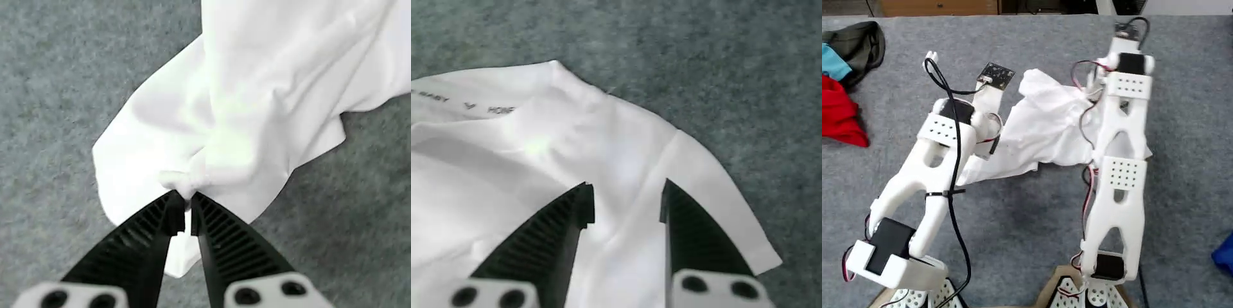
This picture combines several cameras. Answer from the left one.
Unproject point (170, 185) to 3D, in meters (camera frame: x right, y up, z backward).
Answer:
(-0.014, -0.017, -0.144)

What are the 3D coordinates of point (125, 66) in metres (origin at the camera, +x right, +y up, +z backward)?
(-0.044, 0.051, -0.176)

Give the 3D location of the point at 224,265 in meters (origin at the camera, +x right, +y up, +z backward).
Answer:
(0.008, -0.033, -0.085)

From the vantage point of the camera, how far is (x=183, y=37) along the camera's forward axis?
0.171 m

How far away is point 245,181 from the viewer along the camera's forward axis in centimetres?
14.9

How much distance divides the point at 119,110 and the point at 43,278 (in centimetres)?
13.2

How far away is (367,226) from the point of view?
7.50 inches

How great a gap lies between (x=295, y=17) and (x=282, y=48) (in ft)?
0.052

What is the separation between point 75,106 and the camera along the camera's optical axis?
0.595 ft

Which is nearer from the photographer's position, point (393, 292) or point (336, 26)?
point (336, 26)

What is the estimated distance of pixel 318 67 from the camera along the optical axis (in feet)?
0.485

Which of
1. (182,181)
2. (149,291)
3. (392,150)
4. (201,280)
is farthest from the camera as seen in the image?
(201,280)

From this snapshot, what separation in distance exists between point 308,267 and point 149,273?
5.83 inches

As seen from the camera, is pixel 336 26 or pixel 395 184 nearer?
pixel 336 26

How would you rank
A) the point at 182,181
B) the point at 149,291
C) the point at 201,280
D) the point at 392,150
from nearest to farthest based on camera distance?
the point at 149,291 < the point at 182,181 < the point at 392,150 < the point at 201,280

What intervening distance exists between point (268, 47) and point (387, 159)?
0.105 metres

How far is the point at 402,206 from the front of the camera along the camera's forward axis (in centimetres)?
18.7

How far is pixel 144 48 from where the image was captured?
0.569 ft

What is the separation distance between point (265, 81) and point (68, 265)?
6.99 inches

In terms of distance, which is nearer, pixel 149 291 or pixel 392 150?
pixel 149 291

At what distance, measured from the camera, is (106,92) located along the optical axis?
17.9cm

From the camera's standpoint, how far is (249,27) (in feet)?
0.477

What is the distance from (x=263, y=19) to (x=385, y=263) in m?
0.176
